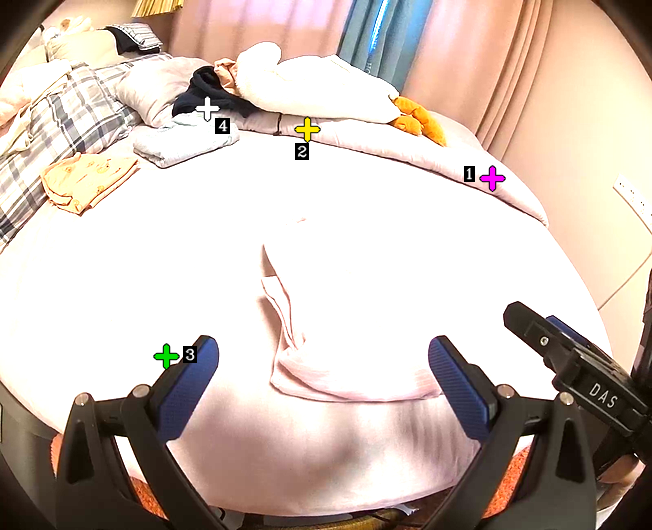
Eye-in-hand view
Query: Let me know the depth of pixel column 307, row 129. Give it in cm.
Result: 61.8 cm
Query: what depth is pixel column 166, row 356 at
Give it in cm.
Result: 19.3 cm
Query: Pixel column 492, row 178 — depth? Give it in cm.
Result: 66.7 cm
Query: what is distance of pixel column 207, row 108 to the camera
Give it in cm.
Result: 54.4 cm
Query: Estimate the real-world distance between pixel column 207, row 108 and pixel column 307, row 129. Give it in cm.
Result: 29.9 cm
